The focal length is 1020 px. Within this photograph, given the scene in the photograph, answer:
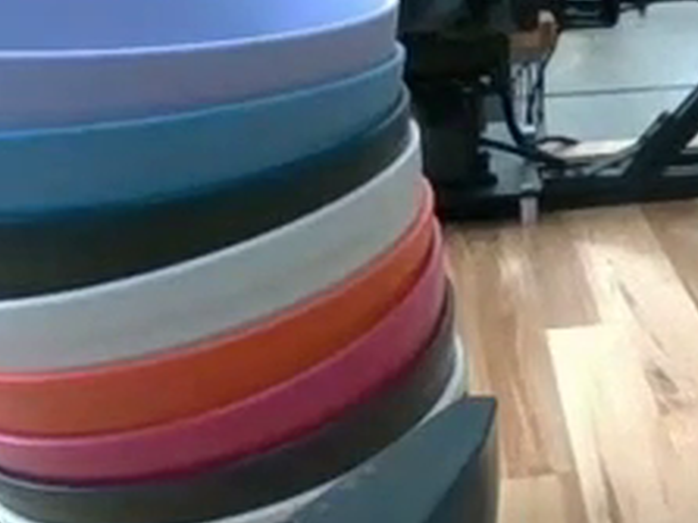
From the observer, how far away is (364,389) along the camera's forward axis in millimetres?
283

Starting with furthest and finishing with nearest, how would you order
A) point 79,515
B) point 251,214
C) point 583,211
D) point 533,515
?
point 583,211
point 533,515
point 79,515
point 251,214

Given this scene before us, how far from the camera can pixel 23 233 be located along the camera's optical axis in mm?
243

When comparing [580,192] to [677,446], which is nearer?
[677,446]

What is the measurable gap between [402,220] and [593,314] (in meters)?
0.315

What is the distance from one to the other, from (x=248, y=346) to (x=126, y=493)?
48 mm

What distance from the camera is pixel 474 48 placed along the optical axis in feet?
2.328

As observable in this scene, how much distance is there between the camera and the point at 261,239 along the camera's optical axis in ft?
0.836

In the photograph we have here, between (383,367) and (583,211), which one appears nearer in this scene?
(383,367)

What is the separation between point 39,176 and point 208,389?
0.063m

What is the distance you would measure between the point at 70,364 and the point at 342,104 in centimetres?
8.8

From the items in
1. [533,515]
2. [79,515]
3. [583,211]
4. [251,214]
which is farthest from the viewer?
[583,211]

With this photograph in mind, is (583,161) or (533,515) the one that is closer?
(533,515)

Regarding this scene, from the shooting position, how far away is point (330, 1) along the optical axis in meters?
0.331

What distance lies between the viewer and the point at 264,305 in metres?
0.259

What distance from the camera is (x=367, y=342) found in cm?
28.0

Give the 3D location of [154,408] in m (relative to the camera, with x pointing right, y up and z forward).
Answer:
(-0.044, -0.035, 0.260)

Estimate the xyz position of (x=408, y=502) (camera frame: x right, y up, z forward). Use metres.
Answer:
(0.005, -0.019, 0.081)

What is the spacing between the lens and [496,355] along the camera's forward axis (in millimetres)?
546

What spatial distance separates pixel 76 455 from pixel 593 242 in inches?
18.74

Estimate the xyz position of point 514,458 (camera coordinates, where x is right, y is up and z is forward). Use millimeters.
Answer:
(73, -87, 445)

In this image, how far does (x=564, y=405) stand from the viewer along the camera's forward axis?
0.483 m

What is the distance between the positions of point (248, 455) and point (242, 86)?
93mm
